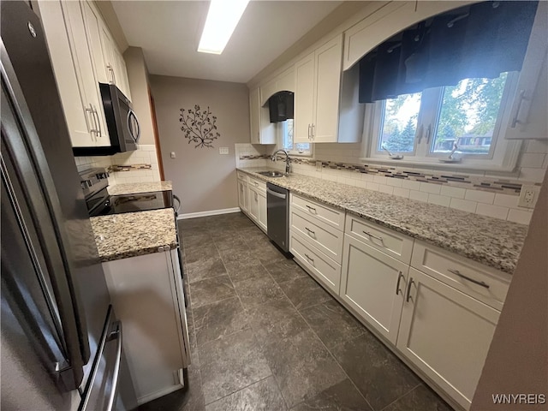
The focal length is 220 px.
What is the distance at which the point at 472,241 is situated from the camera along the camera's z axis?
104cm

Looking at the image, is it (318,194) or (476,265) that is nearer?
(476,265)

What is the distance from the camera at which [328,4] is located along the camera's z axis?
70.6 inches

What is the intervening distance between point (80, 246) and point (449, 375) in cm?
172

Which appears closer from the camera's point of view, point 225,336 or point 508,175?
point 508,175

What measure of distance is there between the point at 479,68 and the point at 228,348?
7.62 ft

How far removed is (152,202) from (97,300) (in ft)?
3.84

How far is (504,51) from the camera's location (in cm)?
114

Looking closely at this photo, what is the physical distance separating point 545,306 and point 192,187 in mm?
4165

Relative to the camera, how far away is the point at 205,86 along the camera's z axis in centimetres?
371

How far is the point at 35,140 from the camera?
0.45 m

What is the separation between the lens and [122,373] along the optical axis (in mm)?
892

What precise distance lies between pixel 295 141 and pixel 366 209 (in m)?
1.47

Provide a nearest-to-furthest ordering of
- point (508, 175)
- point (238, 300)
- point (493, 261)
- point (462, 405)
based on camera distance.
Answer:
1. point (493, 261)
2. point (462, 405)
3. point (508, 175)
4. point (238, 300)

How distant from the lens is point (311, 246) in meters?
2.19

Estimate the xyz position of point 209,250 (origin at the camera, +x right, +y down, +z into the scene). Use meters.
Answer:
(-0.85, 0.59, 2.90)

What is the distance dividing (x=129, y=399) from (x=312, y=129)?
2460 millimetres

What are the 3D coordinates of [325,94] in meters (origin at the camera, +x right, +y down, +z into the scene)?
(0.51, -1.09, 2.16)

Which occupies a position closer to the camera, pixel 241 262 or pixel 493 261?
pixel 493 261

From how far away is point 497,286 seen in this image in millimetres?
912

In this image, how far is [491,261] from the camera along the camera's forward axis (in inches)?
35.4

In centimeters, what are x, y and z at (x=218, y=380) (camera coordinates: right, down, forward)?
(-33, 105, 131)

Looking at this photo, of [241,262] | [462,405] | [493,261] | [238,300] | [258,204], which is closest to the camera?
[493,261]
